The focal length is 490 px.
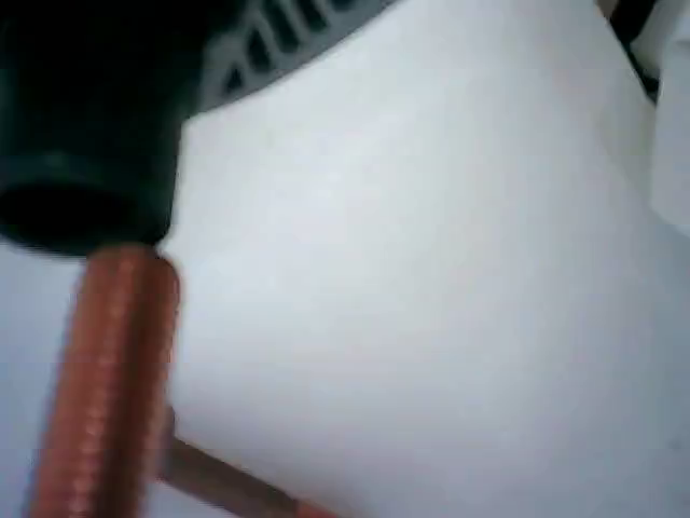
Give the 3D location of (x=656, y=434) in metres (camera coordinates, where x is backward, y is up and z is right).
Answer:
(-0.202, -0.075, 0.131)

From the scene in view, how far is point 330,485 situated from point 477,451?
0.07m

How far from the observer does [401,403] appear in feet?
0.69

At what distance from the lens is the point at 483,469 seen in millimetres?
211

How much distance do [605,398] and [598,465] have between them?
2.7 cm

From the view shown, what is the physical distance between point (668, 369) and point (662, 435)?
0.03 metres

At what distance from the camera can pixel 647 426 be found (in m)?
0.20

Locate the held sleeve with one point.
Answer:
[87,141]

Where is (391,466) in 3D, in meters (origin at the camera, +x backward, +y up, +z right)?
(-0.213, -0.093, 0.023)

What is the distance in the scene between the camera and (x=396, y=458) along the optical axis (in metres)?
0.21

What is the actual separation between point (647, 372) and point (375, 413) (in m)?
0.11

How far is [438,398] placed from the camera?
211mm

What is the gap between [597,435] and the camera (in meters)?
0.20

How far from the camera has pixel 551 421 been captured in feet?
0.68

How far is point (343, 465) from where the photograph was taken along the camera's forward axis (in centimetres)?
21.5
